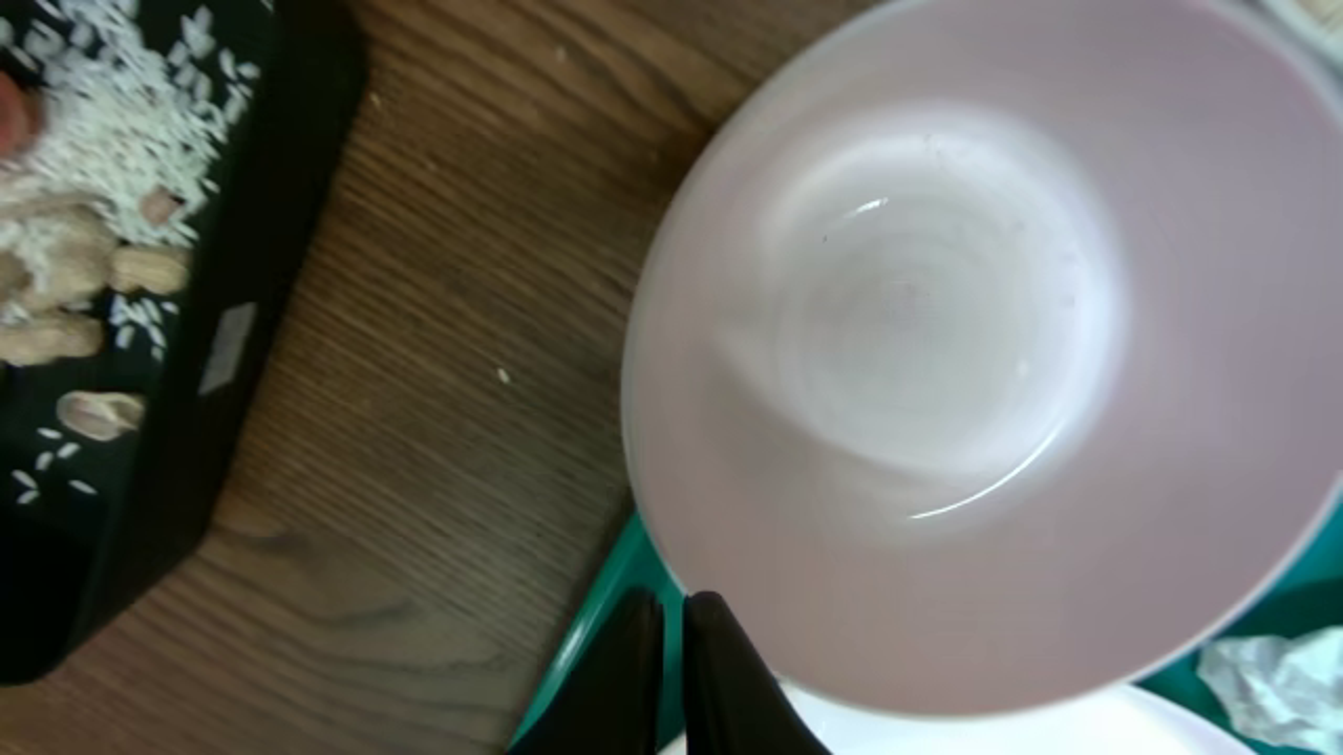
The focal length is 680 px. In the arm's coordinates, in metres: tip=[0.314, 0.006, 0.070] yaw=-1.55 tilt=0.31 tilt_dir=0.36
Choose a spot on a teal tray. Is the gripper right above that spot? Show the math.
Teal tray: pixel (1297, 609)
Going straight down, the gripper lands at: (702, 465)
Offset right in the image ≈ 0.137 m
Offset up in the image ≈ -0.026 m
Image right, in the arm's axes = (cos(yaw), sin(yaw)) = (cos(-1.55), sin(-1.55)) = (0.021, -1.000)
Image up, in the arm's axes = (-sin(yaw), cos(yaw)) = (1.000, 0.021)
Move = offset right × image right + offset up × image up = 0.137 × (0.021, -1.000) + (-0.026) × (1.000, 0.021) = (-0.023, -0.138) m
New position = tip + move = (0.314, 0.006) + (-0.023, -0.138) = (0.291, -0.132) m
Distance to move = √((-0.023)² + (-0.138)²) = 0.140 m
Lined up (within 0.02 m)? 0.140 ≥ 0.02, so no
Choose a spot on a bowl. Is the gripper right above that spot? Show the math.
Bowl: pixel (981, 399)
Going straight down, the gripper lands at: (702, 465)
Offset right in the image ≈ 0.064 m
Offset up in the image ≈ 0.021 m
Image right, in the arm's axes = (cos(yaw), sin(yaw)) = (cos(-1.55), sin(-1.55)) = (0.021, -1.000)
Image up, in the arm's axes = (-sin(yaw), cos(yaw)) = (1.000, 0.021)
Move = offset right × image right + offset up × image up = 0.064 × (0.021, -1.000) + 0.021 × (1.000, 0.021) = (0.022, -0.064) m
New position = tip + move = (0.314, 0.006) + (0.022, -0.064) = (0.336, -0.058) m
Distance to move = √(0.022² + (-0.064)²) = 0.068 m
Lined up (within 0.02 m)? 0.068 ≥ 0.02, so no
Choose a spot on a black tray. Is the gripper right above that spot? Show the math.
Black tray: pixel (133, 527)
Going straight down, the gripper lands at: (702, 465)
Offset right in the image ≈ -0.127 m
Offset up in the image ≈ -0.011 m
Image right, in the arm's axes = (cos(yaw), sin(yaw)) = (cos(-1.55), sin(-1.55)) = (0.021, -1.000)
Image up, in the arm's axes = (-sin(yaw), cos(yaw)) = (1.000, 0.021)
Move = offset right × image right + offset up × image up = -0.127 × (0.021, -1.000) + (-0.011) × (1.000, 0.021) = (-0.014, 0.127) m
New position = tip + move = (0.314, 0.006) + (-0.014, 0.127) = (0.300, 0.133) m
Distance to move = √((-0.014)² + 0.127²) = 0.128 m
Lined up (within 0.02 m)? 0.128 ≥ 0.02, so no
